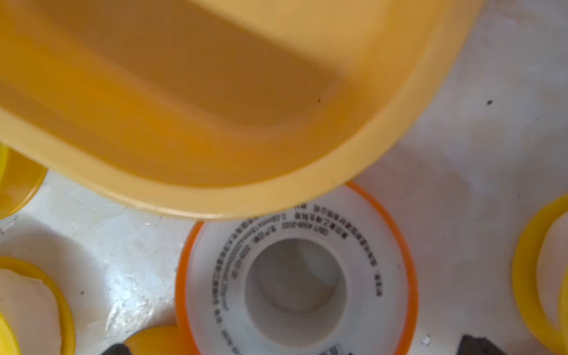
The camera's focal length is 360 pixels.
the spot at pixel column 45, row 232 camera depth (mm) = 142
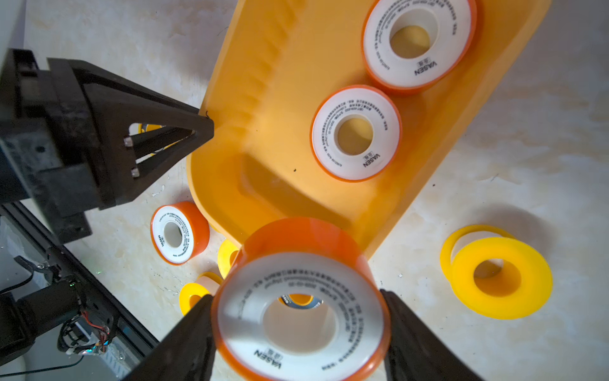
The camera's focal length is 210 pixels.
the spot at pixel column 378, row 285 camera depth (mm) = 206
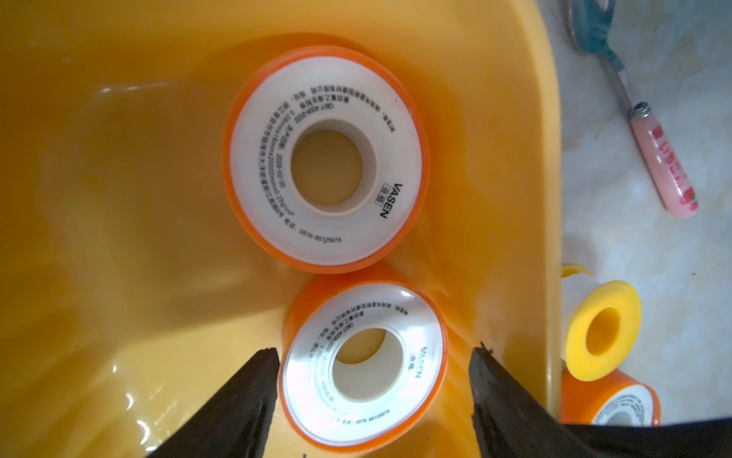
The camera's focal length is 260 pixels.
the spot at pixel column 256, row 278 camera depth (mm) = 109
